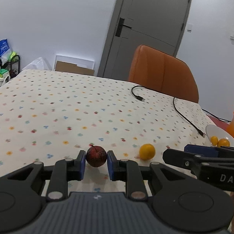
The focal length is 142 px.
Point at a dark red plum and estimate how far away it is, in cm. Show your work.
Pixel: (96, 156)
Opposite edges: (95, 167), (97, 145)
Size in the image = √((97 − 95)² + (167 − 145)²) = 22 px
Physical size ≈ 2.3 cm
Distance = focal length × physical size / size in the image = 142 × 2.3 / 22 = 14.8 cm
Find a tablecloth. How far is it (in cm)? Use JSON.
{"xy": [41, 111], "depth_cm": 24.0}
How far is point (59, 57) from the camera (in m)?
1.46
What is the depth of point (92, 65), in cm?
152.9
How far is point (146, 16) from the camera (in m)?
1.20
